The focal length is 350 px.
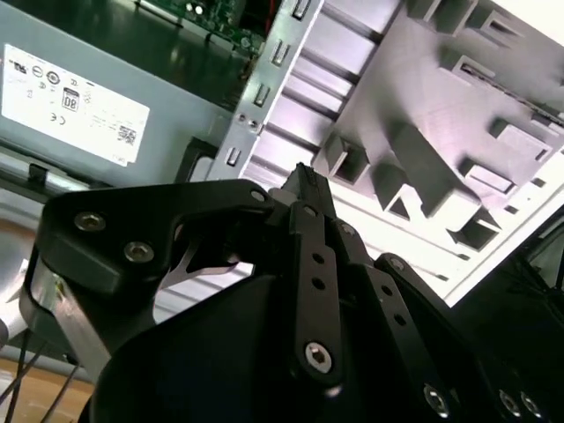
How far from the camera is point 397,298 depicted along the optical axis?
95 mm

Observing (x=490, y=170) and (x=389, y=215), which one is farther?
(x=389, y=215)

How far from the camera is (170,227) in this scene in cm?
8.7

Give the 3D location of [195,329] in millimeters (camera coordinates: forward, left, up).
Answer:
(68, 17, -23)

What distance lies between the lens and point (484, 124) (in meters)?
0.340

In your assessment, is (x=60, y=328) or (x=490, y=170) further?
(x=490, y=170)

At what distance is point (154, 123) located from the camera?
199 mm

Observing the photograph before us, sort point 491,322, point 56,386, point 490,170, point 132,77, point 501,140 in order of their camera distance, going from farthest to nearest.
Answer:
point 491,322 → point 56,386 → point 490,170 → point 501,140 → point 132,77

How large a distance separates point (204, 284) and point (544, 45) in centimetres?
44.9

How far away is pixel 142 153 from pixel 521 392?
20.4cm

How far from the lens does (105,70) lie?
185mm

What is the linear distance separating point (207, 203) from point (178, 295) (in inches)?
16.50

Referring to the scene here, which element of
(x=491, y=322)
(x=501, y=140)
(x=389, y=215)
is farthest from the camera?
(x=491, y=322)

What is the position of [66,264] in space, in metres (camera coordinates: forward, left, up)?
(0.073, 0.045, -0.012)

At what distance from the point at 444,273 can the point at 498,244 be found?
7.2 centimetres

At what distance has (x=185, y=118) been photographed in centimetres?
19.7

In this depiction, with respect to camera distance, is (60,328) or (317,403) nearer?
(317,403)

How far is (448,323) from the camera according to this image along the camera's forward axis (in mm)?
101

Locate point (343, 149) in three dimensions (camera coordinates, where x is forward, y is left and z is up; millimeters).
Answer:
(326, -58, 55)

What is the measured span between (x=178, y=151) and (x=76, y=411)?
0.948 m

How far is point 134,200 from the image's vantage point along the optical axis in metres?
0.090

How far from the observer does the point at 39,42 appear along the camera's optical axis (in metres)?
0.179

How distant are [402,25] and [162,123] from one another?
0.744 ft
